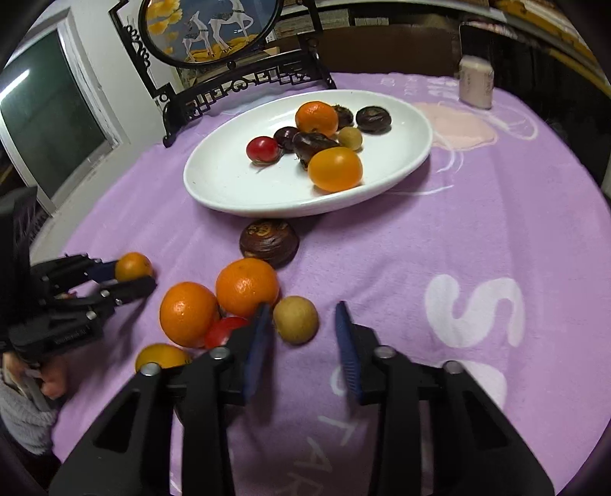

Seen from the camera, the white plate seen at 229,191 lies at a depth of 214 millimeters.
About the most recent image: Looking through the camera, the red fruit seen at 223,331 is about 109 millimeters away.
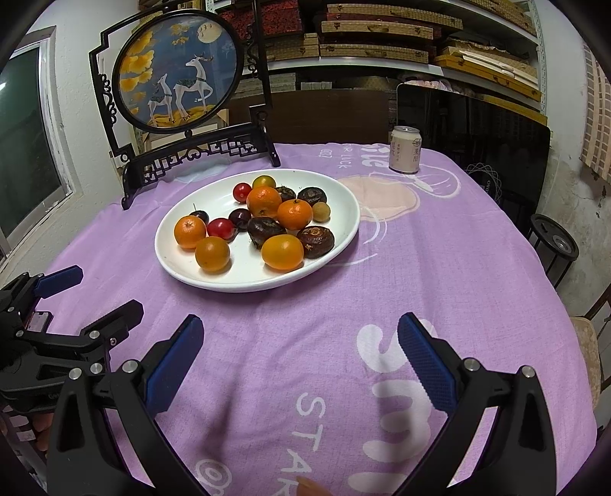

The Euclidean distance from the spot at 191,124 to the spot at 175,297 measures 411 millimeters.
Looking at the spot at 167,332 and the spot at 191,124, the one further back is the spot at 191,124.
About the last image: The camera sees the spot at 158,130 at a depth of 407 millimeters.
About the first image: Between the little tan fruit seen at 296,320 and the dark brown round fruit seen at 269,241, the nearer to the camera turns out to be the little tan fruit.
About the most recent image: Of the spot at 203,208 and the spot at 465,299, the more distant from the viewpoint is the spot at 203,208.
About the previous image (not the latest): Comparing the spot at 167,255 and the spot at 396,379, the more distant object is the spot at 167,255.
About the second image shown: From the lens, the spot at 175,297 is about 222 millimeters away.
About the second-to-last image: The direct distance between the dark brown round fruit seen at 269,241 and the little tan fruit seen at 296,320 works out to 56 millimeters.
